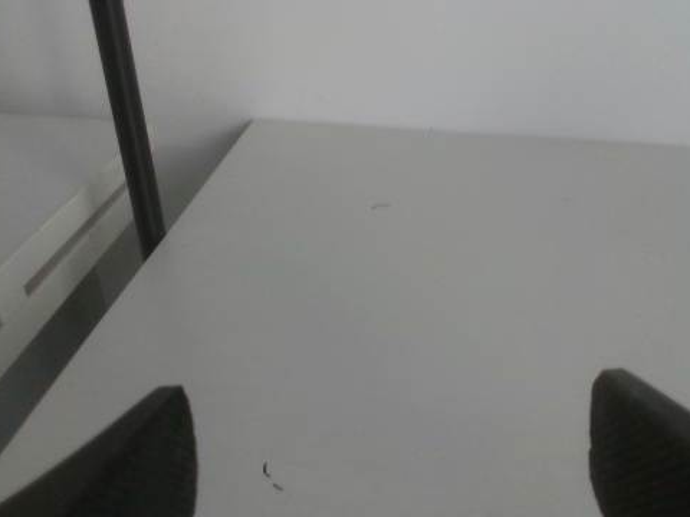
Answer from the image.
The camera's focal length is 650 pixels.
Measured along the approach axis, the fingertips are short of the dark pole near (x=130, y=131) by thirty-one centimetres.
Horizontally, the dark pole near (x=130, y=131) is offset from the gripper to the left.
